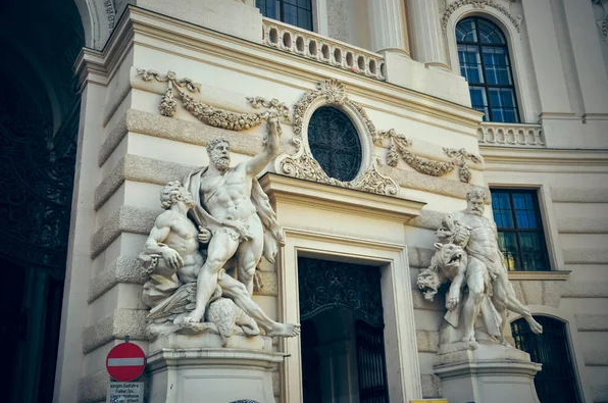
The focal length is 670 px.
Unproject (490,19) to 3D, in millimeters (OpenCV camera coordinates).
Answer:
(5121, -4995, 18465)

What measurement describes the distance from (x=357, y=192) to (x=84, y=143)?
15.7 ft

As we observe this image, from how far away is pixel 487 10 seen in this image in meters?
18.4

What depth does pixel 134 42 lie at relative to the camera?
36.0 feet

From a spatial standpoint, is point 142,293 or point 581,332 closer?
point 142,293

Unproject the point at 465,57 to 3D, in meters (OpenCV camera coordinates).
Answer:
(4.30, -3.82, 17.84)

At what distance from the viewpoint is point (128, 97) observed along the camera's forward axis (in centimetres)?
1078

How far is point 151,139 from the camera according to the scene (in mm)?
10593

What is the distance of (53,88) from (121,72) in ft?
20.9

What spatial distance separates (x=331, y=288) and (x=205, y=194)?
3.15m

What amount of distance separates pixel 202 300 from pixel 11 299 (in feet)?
27.9

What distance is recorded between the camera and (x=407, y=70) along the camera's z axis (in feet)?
46.8

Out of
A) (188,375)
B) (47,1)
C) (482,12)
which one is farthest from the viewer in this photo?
(482,12)

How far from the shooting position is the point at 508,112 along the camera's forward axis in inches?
690

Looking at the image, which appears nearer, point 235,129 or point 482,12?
point 235,129

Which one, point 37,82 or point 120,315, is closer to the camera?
point 120,315

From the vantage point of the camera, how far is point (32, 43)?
16.2 m

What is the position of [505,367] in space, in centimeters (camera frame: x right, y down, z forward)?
(339, 280, 1129)

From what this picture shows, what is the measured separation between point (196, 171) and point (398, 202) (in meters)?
3.97

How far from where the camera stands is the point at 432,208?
13.3 metres

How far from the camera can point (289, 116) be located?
12100 millimetres

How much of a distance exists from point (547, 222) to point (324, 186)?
279 inches

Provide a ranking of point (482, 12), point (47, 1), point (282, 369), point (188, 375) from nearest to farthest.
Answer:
point (188, 375) → point (282, 369) → point (47, 1) → point (482, 12)
